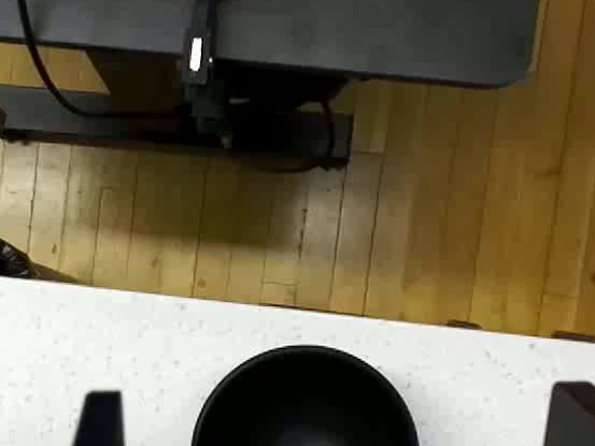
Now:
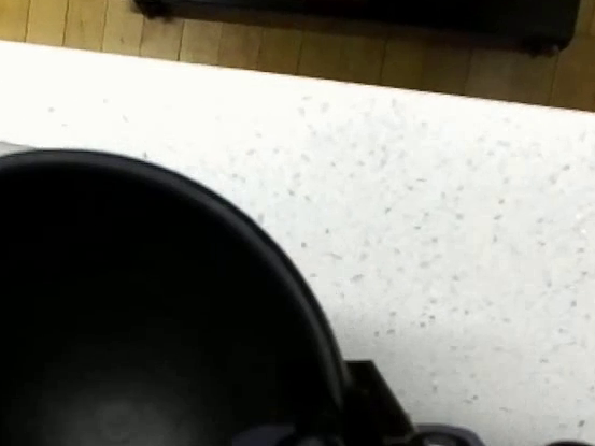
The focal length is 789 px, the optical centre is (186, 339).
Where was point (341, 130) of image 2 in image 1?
[13, 303]
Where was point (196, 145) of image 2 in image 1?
out of view
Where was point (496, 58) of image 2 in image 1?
[297, 171]
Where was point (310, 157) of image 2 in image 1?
out of view
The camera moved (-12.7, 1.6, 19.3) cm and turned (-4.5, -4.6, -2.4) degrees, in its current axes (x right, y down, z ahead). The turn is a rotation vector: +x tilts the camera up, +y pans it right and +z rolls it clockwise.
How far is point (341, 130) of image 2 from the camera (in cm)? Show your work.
In image 1: (13, 303)
Lens distortion: small
Without the rotation = (13, 303) rotated by (4.5, 4.6, 2.4) degrees = (80, 236)
Shift in x = 80 − 341 = -261 px
Pixels from centre = 80 − 186 = -106 px
Depth = (focal length × move right − pixels from centre × move ahead) / shift = (789 × (-12.7) − (-106) × 19.3) / (-261) = (-10020.3 − (-2045.8)) / (-261) = -7974.5 / (-261) = 30.6 cm
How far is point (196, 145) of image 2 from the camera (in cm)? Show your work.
In image 1: out of view, so can't triangulate
Estimated depth ≈ 31.5 cm
